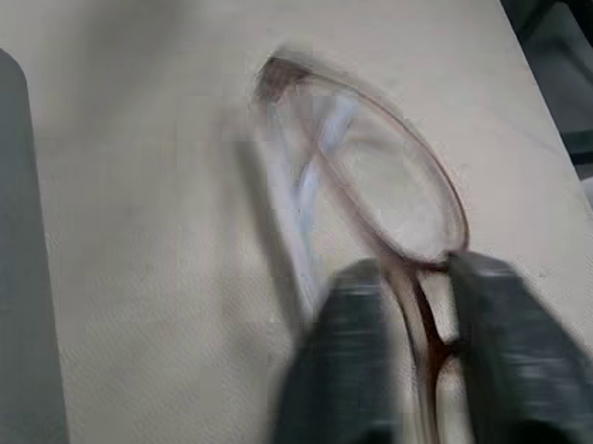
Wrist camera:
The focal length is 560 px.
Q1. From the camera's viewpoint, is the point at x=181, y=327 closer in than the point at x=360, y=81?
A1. yes

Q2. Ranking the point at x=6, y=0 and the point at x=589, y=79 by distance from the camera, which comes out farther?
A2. the point at x=589, y=79

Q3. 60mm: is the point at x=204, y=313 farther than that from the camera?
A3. yes

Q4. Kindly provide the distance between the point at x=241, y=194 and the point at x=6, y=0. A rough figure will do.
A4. 81mm

